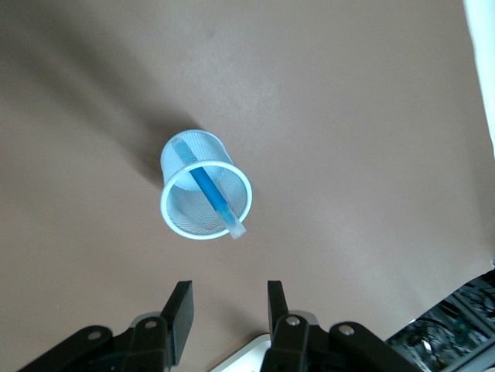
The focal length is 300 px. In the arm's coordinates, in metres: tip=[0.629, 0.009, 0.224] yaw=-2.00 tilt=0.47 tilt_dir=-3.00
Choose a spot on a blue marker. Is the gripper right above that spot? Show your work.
Blue marker: at (207, 185)
Spot straight below the gripper: (192, 167)
Gap right in the image ≈ 0.012 m
Gap up in the image ≈ -0.016 m
Image right, in the arm's axes = (cos(yaw), sin(yaw)) = (cos(-2.00), sin(-2.00)) = (-0.416, -0.909)
Image up, in the arm's axes = (-sin(yaw), cos(yaw)) = (0.909, -0.416)
Move = gap right · image right + gap up · image up = 0.012 · (-0.416, -0.909) + (-0.016) · (0.909, -0.416) = (-0.020, -0.004) m
New position = tip + move = (0.629, 0.009) + (-0.020, -0.004) = (0.609, 0.005) m
Distance to move = √((-0.020)² + (-0.004)²) = 0.02040 m
Lined up (within 0.02 m)? 0.02040 ≥ 0.02, so no
